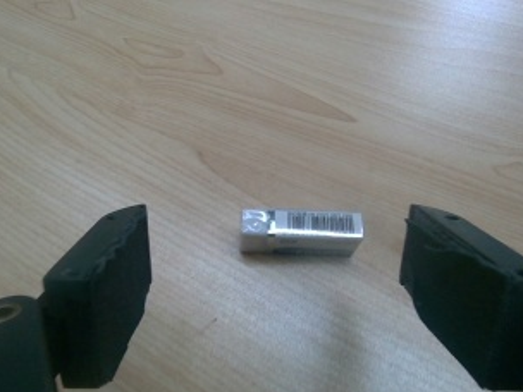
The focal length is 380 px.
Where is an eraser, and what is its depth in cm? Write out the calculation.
Pixel: (300, 231)
Edge pixels: (241, 230), (364, 235)
Apparent size = sqrt((364 - 241)^2 + (235 - 230)^2) = 123 px
Actual size ≈ 4.3 cm
Depth = focal length * actual size / apparent size = 380 * 4.3 / 123 = 13.3 cm
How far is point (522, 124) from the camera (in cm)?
17.4
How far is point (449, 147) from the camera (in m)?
0.168
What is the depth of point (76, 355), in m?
0.068
